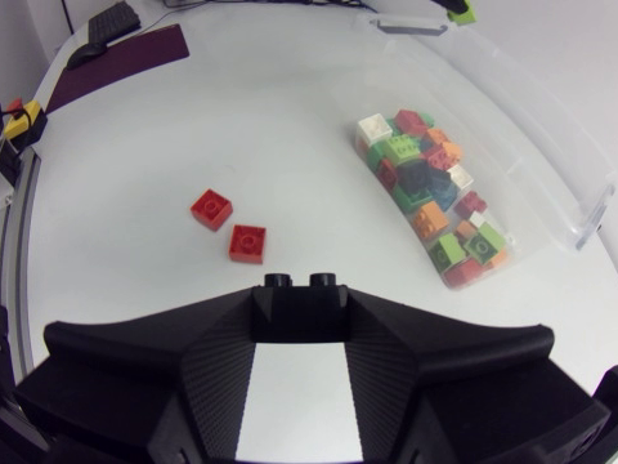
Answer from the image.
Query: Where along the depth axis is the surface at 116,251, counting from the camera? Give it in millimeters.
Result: Approx. 276 millimeters
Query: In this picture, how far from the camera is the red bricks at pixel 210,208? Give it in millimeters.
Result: Approx. 298 millimeters
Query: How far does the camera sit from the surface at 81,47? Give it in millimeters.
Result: Approx. 465 millimeters
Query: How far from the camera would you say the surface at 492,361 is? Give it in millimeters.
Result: Approx. 39 millimeters
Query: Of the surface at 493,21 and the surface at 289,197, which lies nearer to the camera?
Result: The surface at 289,197
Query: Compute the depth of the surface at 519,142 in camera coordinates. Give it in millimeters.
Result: Approx. 271 millimeters
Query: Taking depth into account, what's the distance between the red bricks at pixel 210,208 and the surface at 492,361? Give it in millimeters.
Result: Approx. 296 millimeters
